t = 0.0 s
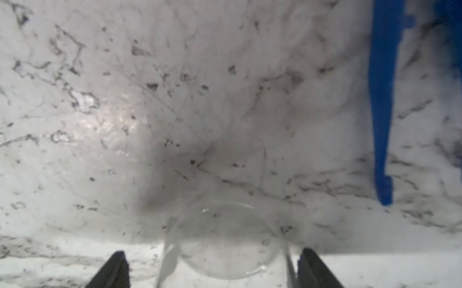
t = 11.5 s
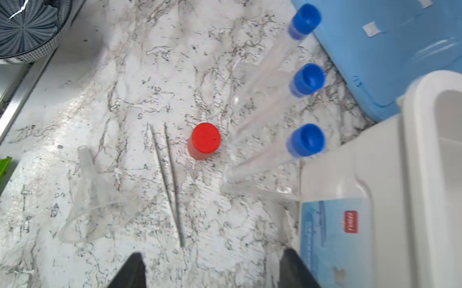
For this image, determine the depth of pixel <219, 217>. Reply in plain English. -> Pixel <219, 217> lies at roughly 290 mm from the camera.
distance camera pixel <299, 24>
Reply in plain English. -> From the viewpoint of this photo, pixel <299, 24> is 170 mm away.
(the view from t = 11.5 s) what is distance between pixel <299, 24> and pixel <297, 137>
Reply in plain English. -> Between pixel <299, 24> and pixel <297, 137>, the distance is 72 mm.
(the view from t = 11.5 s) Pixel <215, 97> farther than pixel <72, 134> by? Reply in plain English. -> From the camera, pixel <215, 97> is more distant than pixel <72, 134> by 56 mm.
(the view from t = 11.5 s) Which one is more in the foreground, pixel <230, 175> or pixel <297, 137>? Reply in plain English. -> Depth-wise, of pixel <230, 175> and pixel <297, 137>, the nearer is pixel <297, 137>.
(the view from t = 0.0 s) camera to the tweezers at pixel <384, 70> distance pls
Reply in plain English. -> The camera sees the tweezers at pixel <384, 70> at a depth of 71 mm.
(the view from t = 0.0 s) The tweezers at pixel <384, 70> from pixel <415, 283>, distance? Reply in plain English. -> The segment joining the tweezers at pixel <384, 70> and pixel <415, 283> has a length of 87 mm.
